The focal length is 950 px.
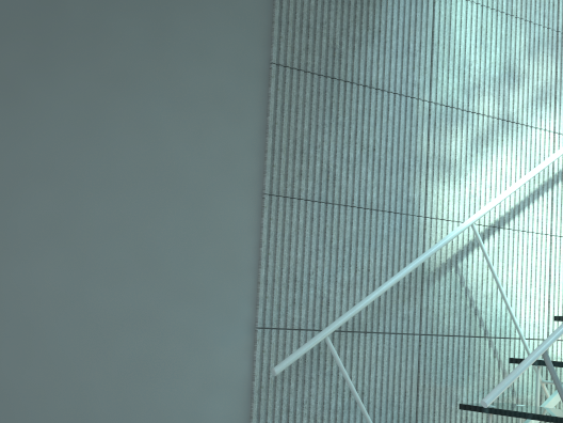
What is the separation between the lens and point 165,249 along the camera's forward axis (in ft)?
8.88

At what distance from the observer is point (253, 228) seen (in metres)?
2.87

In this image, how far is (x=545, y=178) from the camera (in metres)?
3.58

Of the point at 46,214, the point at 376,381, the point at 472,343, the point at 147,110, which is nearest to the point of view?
the point at 46,214

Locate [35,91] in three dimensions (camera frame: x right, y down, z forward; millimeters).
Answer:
(-633, -309, 2537)

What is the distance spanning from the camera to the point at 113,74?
2.66m

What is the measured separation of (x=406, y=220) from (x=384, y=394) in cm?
59

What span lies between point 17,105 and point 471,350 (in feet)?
5.73

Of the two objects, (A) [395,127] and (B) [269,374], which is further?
(A) [395,127]

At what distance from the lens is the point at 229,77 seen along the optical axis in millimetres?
2858

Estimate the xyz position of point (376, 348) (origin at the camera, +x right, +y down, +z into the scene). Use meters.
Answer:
(0.31, 0.45, 3.08)

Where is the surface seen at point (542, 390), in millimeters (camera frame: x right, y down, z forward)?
(990, 679, 3499)

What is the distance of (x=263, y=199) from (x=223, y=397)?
1.98 feet

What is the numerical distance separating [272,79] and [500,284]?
1.09m

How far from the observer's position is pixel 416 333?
10.4ft

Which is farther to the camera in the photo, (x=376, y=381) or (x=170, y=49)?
(x=376, y=381)

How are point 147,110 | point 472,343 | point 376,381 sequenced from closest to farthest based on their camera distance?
point 147,110 < point 376,381 < point 472,343

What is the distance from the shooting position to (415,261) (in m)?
3.07

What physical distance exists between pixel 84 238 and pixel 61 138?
0.27 metres

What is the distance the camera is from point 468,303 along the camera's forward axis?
3.32 metres

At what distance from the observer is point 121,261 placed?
8.63 feet

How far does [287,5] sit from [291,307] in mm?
934

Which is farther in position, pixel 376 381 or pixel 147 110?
pixel 376 381
